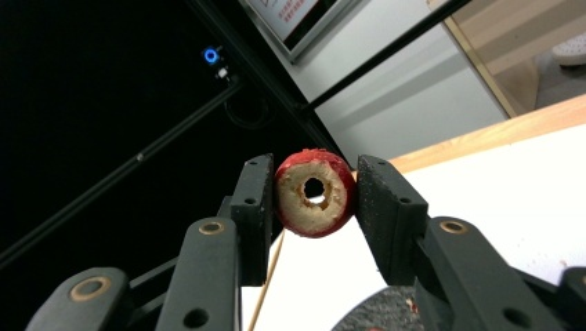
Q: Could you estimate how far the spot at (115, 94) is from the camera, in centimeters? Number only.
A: 129.3
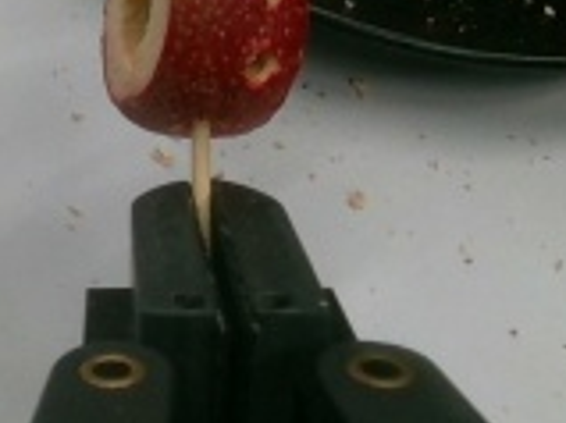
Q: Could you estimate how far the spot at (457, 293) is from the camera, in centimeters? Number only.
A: 17.2
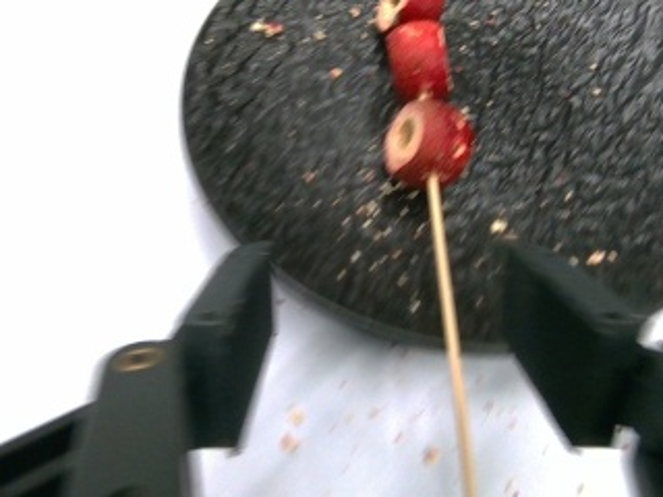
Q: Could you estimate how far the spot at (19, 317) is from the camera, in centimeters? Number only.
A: 15.5
